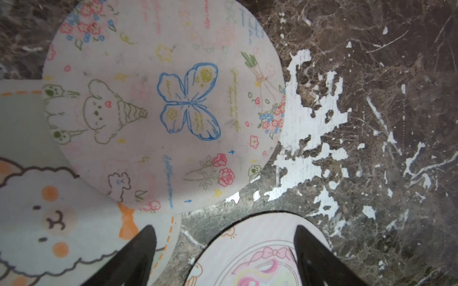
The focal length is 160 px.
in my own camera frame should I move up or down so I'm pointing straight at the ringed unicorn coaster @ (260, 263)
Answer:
Down.
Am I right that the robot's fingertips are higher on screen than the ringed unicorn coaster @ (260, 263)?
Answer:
Yes.
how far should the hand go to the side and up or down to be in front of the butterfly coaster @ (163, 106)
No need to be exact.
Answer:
Left: 5 cm, up: 5 cm.
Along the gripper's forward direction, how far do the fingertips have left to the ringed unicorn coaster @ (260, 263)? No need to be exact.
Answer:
Approximately 3 cm.
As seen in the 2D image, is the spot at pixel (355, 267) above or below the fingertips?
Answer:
Below.
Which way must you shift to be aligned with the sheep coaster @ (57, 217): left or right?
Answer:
Left.
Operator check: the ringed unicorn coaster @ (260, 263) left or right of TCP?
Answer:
Right.
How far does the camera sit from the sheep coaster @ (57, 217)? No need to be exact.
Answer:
Approximately 12 cm.
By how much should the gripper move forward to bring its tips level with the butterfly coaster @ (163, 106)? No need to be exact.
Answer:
Approximately 6 cm.
